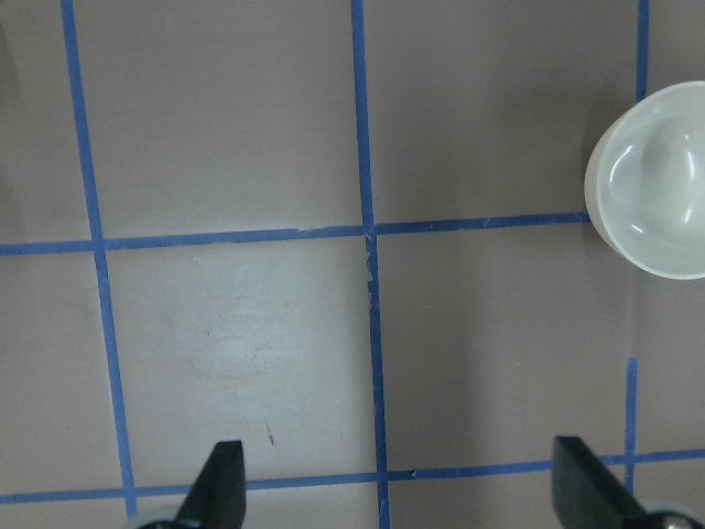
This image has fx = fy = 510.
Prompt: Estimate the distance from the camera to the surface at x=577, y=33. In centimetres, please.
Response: around 43.3 cm

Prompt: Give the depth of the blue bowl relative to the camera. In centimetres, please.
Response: not visible

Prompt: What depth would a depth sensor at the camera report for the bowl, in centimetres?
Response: around 45.2 cm

